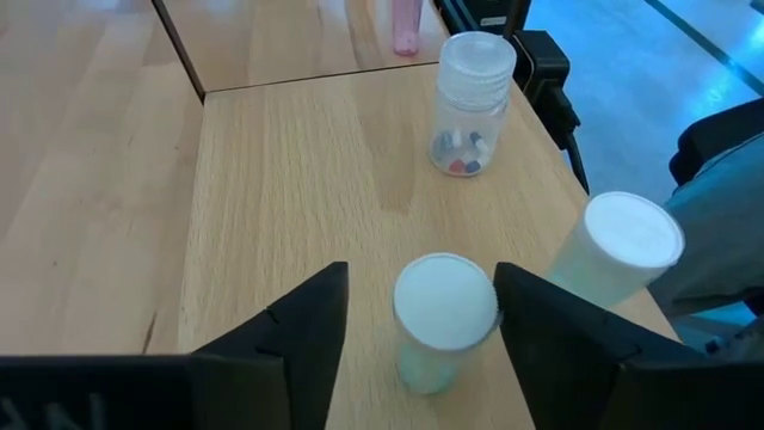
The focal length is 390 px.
(1) Of the statements the pink bottle at [406, 28] is nearer or the white-capped bottle at [444, 313] is nearer, regarding closeness to the lens, which one holds?
Solution: the white-capped bottle is nearer
(2) In a camera frame with z pointing forward, is the z-offset from the pink bottle at [406, 28] to the white-capped bottle at [444, 313] negative or positive?
Solution: negative
